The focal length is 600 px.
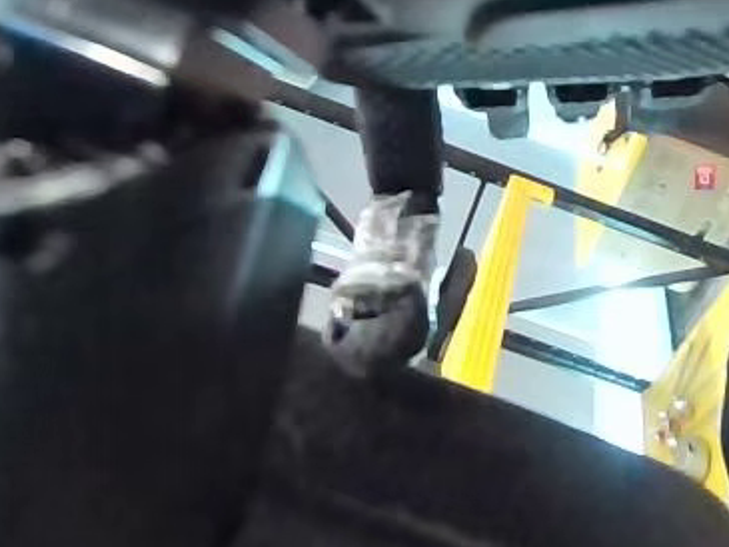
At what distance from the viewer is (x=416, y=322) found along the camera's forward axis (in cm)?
9.0

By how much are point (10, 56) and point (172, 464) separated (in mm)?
41

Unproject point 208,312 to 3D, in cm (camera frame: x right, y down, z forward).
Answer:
(-1.5, 0.4, 6.5)

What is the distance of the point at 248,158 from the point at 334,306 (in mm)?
34

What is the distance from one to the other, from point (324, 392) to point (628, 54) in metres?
0.06

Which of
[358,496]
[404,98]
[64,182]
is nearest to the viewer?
[64,182]

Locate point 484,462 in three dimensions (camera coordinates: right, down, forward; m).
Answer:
(0.015, 0.023, 0.074)

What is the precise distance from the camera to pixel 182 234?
5.8 centimetres

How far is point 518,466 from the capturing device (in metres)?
0.07

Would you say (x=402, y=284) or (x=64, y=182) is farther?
(x=402, y=284)

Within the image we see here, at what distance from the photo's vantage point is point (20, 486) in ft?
0.18

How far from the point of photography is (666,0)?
0.05 meters

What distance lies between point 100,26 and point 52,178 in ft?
0.05

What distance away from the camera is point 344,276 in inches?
3.76

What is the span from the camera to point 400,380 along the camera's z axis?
82 mm

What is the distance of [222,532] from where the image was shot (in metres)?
0.07

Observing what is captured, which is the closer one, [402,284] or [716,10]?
[716,10]

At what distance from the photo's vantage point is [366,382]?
8.2 centimetres

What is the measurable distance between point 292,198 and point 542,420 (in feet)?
0.14

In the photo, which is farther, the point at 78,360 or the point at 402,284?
the point at 402,284

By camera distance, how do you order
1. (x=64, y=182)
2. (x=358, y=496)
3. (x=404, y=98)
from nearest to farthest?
1. (x=64, y=182)
2. (x=358, y=496)
3. (x=404, y=98)

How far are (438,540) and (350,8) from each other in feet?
0.19

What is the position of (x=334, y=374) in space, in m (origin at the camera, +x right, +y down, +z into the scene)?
(-0.003, 0.013, 0.083)
